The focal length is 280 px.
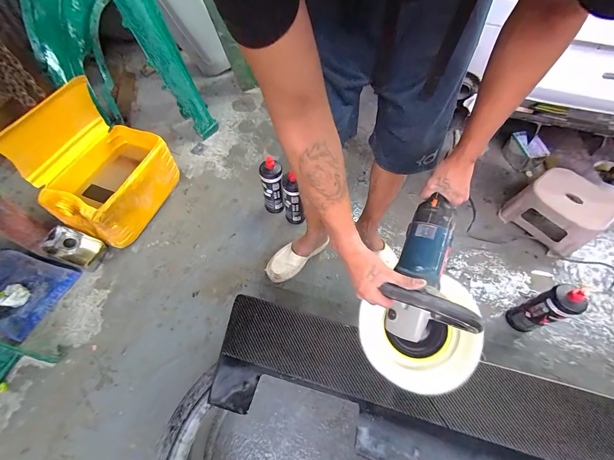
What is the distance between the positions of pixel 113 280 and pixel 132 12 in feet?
3.052

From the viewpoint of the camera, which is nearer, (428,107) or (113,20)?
(428,107)

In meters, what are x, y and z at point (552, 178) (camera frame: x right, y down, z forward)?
(0.940, -0.197, 1.087)

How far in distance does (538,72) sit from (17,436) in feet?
4.868

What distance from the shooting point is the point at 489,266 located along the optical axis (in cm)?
107.0

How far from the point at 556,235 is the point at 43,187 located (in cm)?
179.8

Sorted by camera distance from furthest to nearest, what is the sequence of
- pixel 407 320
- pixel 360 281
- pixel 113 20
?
pixel 113 20 → pixel 407 320 → pixel 360 281

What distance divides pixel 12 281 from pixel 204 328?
0.727 meters

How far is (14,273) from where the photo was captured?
1.018 meters

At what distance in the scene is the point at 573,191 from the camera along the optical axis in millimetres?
1046

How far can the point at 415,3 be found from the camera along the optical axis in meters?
0.472

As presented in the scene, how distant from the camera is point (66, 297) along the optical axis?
39.70 inches

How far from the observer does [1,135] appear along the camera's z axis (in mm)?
753

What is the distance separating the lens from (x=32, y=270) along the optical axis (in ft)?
3.445

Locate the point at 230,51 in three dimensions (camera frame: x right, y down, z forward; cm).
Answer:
(-39.8, -92.2, 146.8)

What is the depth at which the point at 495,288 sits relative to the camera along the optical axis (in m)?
1.025

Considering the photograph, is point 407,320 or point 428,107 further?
point 428,107

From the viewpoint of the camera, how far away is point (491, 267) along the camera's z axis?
1.069 metres

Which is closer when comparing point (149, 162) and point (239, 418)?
point (239, 418)

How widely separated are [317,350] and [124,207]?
2.601 feet

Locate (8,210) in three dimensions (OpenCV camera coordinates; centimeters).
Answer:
(-94.4, -6.1, 89.6)

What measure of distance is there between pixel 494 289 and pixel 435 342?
0.582 meters

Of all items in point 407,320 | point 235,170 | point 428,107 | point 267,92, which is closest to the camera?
point 267,92
